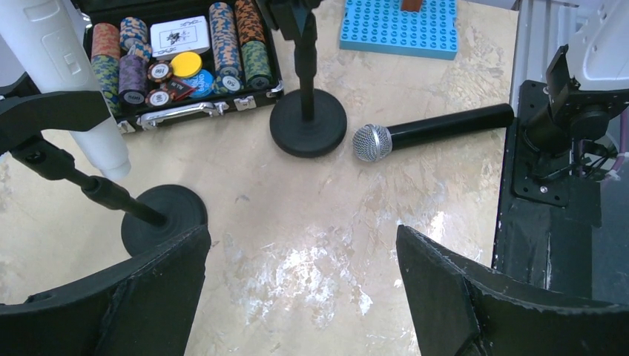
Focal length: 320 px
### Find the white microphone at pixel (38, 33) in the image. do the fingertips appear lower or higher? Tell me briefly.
In the image, the fingertips appear lower than the white microphone at pixel (38, 33).

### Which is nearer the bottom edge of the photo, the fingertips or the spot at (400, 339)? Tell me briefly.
The spot at (400, 339) is nearer the bottom of the photo than the fingertips.

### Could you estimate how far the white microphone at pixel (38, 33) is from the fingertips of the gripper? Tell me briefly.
7.1 inches in a straight line.

